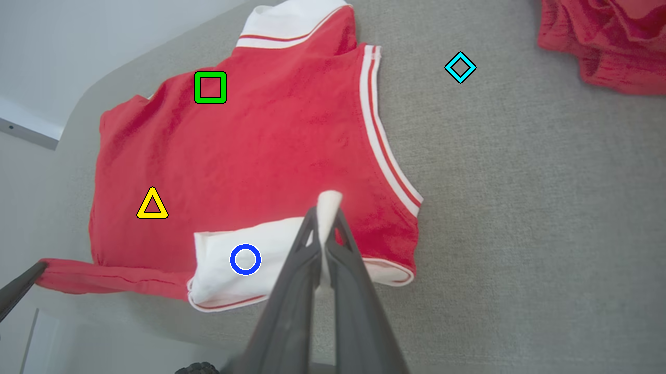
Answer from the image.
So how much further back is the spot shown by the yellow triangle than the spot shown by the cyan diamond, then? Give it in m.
0.088 meters
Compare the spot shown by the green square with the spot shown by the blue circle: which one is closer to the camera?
the spot shown by the blue circle
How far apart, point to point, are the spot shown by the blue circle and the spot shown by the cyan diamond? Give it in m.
0.223 meters
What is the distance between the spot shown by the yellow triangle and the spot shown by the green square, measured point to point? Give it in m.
0.155 meters
